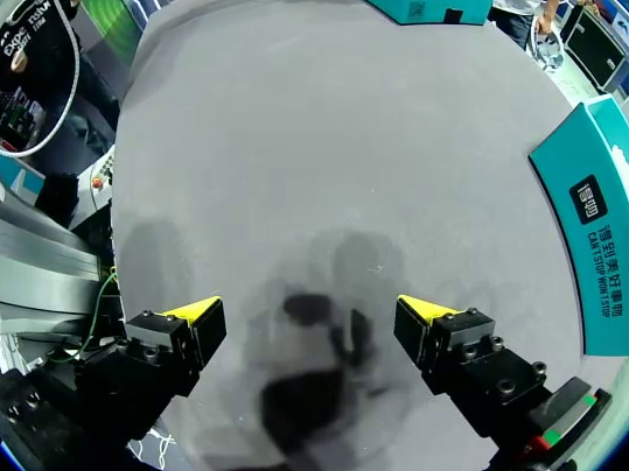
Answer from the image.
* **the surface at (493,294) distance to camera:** 9 inches
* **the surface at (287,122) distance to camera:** 12 inches
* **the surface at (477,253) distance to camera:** 9 inches
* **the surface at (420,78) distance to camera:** 12 inches
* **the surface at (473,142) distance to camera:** 11 inches
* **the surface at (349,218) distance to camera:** 10 inches
